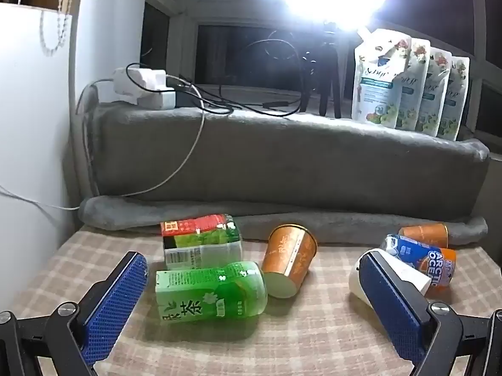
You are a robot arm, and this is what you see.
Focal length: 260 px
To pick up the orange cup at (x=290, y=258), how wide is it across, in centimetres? 6.0 centimetres
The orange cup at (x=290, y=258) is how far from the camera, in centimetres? 31.0 centimetres
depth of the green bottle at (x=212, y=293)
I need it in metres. 0.249 metres
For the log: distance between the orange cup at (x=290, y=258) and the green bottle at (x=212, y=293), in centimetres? 10.9 centimetres
